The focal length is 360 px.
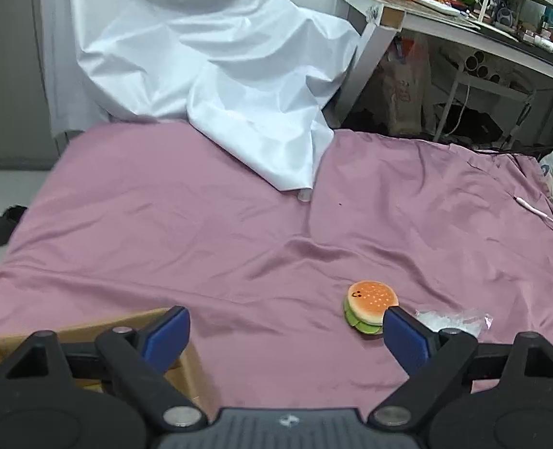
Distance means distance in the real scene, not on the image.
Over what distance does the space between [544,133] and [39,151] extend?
2.00 metres

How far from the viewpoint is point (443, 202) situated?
1.596 ft

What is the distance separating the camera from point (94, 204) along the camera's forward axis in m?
0.43

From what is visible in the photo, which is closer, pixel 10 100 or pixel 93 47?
pixel 93 47

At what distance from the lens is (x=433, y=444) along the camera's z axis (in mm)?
47

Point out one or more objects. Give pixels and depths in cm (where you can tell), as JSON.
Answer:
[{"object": "cardboard box", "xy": [84, 334]}, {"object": "white crumpled sheet", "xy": [205, 63], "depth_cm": 62.6}, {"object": "white cable", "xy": [528, 206]}, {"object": "cluttered desk", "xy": [509, 29]}, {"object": "soft burger toy", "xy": [370, 307], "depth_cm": 31.9}, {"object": "pink bedsheet", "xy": [195, 231], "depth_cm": 41.4}]

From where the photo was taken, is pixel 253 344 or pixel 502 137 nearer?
pixel 253 344

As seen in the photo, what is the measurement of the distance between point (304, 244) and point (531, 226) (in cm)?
39.6

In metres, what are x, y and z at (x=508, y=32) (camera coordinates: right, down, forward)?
(0.605, -0.510, 0.697)

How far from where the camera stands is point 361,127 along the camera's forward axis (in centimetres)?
103.1

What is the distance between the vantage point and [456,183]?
1.735 ft

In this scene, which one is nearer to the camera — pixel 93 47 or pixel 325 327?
pixel 325 327

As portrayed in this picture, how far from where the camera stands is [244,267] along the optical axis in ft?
1.25

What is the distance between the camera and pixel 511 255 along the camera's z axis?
42.9 cm

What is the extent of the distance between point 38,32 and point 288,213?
1.09m

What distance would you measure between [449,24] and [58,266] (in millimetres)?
687

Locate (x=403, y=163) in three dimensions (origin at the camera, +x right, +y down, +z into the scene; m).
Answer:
(0.201, -0.097, 0.538)

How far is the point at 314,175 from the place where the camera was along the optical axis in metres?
0.49
